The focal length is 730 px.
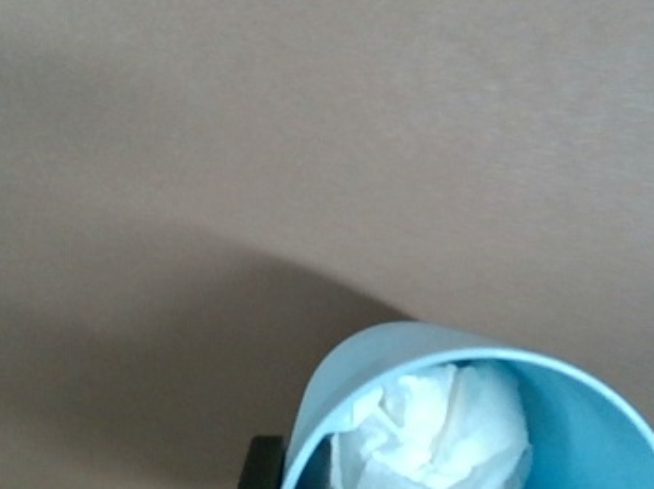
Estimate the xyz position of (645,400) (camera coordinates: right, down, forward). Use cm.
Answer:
(9.7, 4.7, 21.9)

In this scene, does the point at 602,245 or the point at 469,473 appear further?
the point at 602,245

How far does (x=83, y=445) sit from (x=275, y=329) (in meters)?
0.064

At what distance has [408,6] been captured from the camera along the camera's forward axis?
0.619ft

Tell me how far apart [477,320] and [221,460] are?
84 mm

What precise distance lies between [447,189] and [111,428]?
11.6cm

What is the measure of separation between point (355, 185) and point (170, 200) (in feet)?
0.163

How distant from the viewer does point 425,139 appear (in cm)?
19.6

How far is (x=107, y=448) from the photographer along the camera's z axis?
0.679 feet

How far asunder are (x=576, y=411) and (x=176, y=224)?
0.112m

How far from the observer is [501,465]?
18.6cm

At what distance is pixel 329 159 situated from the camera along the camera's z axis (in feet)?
0.641

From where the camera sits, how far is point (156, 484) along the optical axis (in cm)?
21.1

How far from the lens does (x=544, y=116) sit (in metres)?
0.198

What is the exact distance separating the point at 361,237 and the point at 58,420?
0.099 meters

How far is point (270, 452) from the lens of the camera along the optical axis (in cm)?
15.4

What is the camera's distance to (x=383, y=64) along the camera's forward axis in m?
0.191

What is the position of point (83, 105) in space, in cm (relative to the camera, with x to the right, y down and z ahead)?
(-6.3, -3.6, 18.7)

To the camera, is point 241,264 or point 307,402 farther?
point 241,264

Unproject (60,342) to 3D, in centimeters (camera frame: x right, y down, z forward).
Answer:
(-7.3, 2.7, 19.9)
